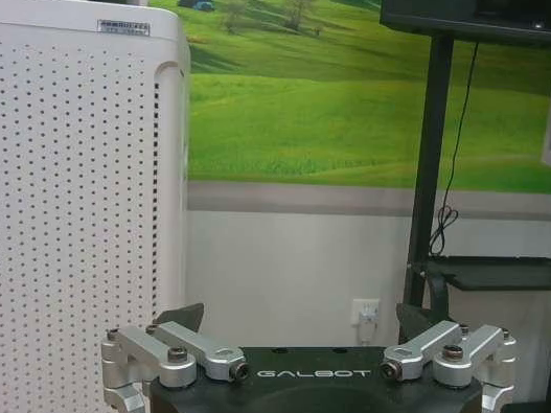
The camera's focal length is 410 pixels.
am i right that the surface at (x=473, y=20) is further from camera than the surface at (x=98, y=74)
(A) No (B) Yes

B

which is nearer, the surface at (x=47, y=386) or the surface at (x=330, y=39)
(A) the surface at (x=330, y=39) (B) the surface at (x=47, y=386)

B

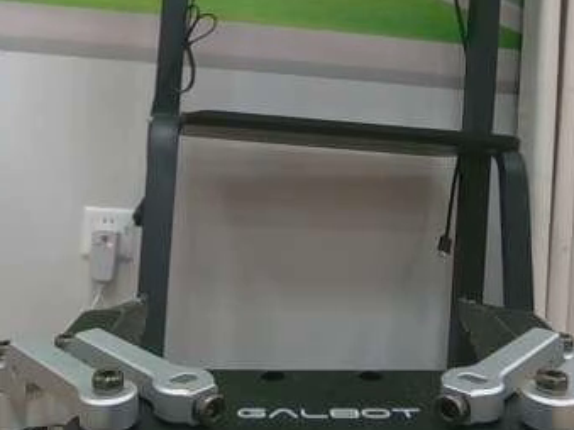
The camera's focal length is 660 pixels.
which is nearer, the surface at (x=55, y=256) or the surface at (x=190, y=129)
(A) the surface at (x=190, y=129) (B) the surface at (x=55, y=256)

A

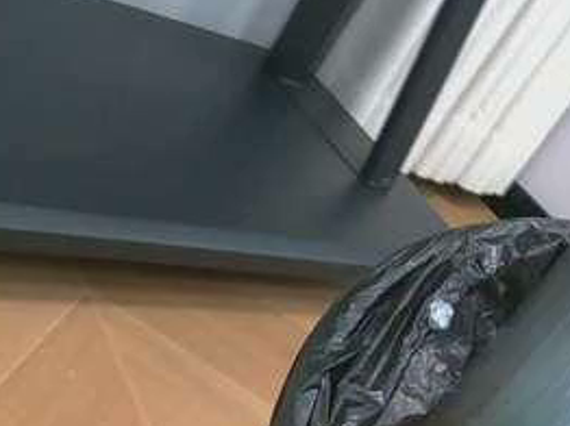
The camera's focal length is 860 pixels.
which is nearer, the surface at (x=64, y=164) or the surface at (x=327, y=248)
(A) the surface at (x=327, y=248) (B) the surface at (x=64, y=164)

B

